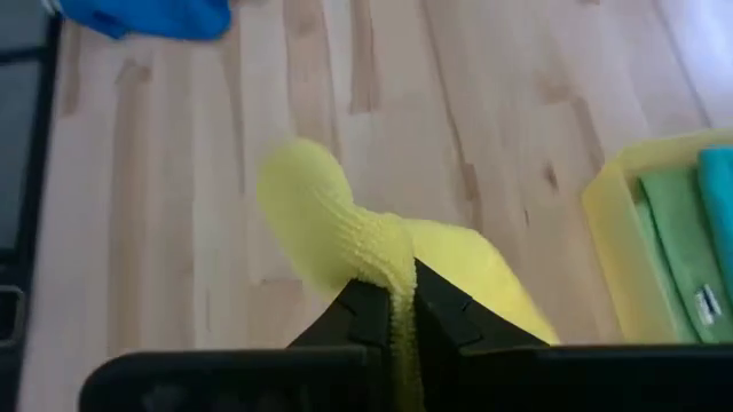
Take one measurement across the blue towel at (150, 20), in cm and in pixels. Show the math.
True size ~ 16.2 cm
Endpoints: (76, 20), (229, 20)
Apparent size = 229 - 76 = 153 px
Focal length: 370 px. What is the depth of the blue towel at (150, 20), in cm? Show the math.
Distance from the camera = focal length * true size / apparent size = 370 * 16.2 / 153 = 39.2 cm
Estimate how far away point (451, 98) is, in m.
0.339
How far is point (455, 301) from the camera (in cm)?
7.4
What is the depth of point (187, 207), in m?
0.327
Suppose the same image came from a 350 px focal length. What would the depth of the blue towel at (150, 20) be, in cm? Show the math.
Distance from the camera = focal length * true size / apparent size = 350 * 16.2 / 153 = 37.1 cm
